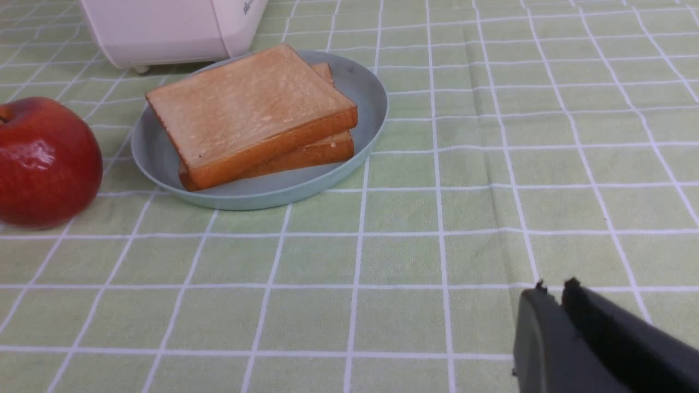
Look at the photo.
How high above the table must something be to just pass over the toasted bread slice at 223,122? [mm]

Approximately 36mm.

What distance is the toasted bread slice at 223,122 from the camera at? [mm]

Approximately 333mm.

